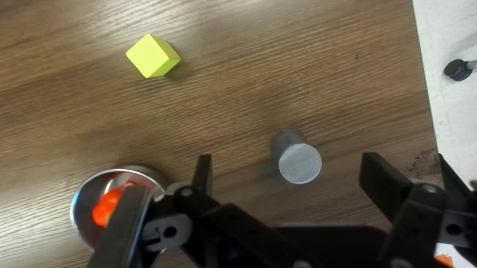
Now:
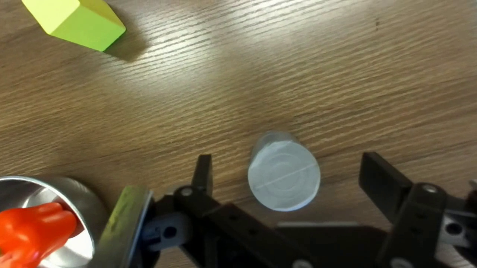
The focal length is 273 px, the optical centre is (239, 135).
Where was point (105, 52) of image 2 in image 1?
[164, 76]
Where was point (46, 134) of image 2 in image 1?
[120, 135]
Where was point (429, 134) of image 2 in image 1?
[386, 129]
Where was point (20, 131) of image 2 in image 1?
[99, 134]
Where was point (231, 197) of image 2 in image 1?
[257, 174]
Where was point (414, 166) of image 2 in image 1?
[376, 149]
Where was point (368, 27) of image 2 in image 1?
[350, 59]
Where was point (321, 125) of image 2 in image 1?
[317, 125]
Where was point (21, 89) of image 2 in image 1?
[99, 103]
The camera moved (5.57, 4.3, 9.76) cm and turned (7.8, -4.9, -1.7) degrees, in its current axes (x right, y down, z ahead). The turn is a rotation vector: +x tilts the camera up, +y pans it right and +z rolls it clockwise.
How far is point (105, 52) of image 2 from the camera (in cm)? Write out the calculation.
Same point in image 1: (164, 76)
Lens distortion: small
Corrected for the turn = (164, 76) rotated by (-7.8, 4.9, 1.7) degrees = (191, 113)
Shift in x = 191 - 105 = 86 px
Pixels from centre = 191 - 239 = -48 px
Depth = (focal length × move right - pixels from centre × move ahead) / shift = (273 × 5.57 - (-48) × 9.76) / 86 = (1520.61 - (-468.48)) / 86 = 1989.09 / 86 = 23.1 cm
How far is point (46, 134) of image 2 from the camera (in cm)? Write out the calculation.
Same point in image 1: (120, 135)
Lens distortion: small
Corrected for the turn = (120, 135) rotated by (-7.8, 4.9, 1.7) degrees = (146, 169)
Shift in x = 146 - 46 = 100 px
Pixels from centre = 146 - 239 = -93 px
Depth = (focal length × move right - pixels from centre × move ahead) / shift = (273 × 5.57 - (-93) × 9.76) / 100 = (1520.61 - (-907.68)) / 100 = 2428.29 / 100 = 24.3 cm
